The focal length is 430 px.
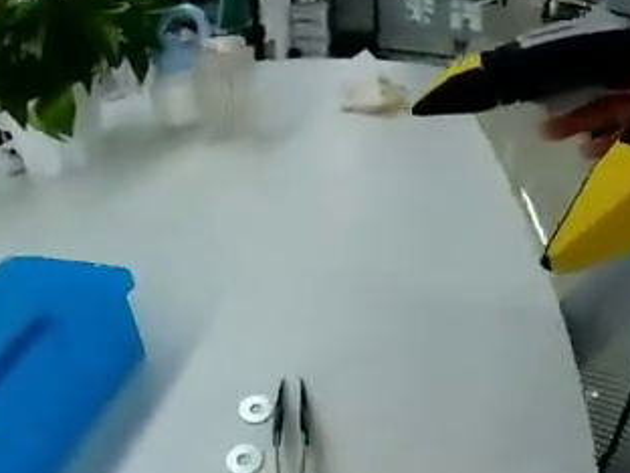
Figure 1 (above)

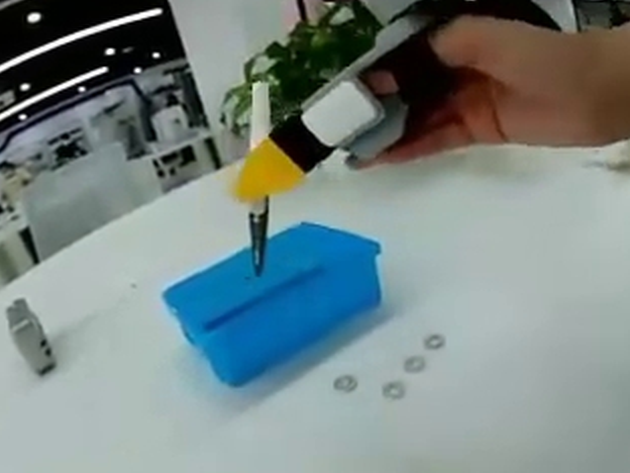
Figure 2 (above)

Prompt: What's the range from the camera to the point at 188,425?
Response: 27.7 cm

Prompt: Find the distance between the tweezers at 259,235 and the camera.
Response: 24.7 cm

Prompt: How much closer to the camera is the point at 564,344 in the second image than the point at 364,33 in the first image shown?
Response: 513.5 cm

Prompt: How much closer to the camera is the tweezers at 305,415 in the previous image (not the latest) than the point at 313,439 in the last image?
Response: 5.2 cm

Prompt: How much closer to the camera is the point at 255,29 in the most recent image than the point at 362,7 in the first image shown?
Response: 247.3 cm

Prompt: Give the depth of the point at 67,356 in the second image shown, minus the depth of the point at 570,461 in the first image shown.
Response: 26.4 cm

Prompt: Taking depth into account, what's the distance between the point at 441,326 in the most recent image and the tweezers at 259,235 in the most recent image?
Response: 16.5 cm

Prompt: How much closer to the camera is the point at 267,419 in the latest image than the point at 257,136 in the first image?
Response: 32.9 cm

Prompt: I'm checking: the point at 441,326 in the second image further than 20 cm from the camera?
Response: yes

